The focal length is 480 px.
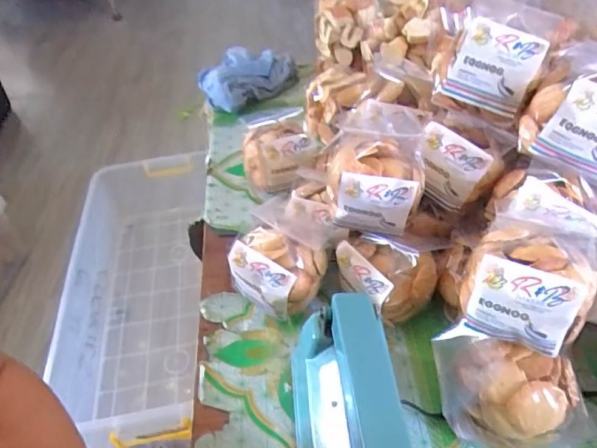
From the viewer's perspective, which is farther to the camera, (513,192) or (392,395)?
(513,192)

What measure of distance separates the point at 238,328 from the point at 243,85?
451mm

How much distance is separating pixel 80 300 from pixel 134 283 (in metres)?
0.221

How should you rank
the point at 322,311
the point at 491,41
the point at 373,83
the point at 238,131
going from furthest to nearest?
the point at 238,131
the point at 373,83
the point at 491,41
the point at 322,311

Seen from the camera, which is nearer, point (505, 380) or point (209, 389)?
point (505, 380)

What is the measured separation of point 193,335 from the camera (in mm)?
1206

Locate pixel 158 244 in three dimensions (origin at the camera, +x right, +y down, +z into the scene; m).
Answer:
(-0.442, 0.066, 1.512)

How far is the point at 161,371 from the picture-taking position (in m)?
1.156

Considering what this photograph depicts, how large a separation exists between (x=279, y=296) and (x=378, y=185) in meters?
0.140

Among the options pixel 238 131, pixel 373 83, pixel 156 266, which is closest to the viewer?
pixel 373 83

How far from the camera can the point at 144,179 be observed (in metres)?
1.535

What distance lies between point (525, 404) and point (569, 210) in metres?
0.168

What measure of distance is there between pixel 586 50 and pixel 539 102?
0.060 m

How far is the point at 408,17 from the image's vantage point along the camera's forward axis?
694 mm

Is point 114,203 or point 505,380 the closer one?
point 505,380

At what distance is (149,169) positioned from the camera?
1.522 meters

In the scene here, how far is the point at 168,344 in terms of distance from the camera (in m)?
1.203

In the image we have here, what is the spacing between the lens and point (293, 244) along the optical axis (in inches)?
18.25

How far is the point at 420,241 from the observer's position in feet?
1.584

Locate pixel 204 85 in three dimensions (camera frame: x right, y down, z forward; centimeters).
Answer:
(-16.0, -23.5, 81.1)

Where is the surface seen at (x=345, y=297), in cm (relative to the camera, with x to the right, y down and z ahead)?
(3.7, 5.8, 38.2)

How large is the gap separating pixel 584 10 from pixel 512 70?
30.5cm

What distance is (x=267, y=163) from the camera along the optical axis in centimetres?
60.5
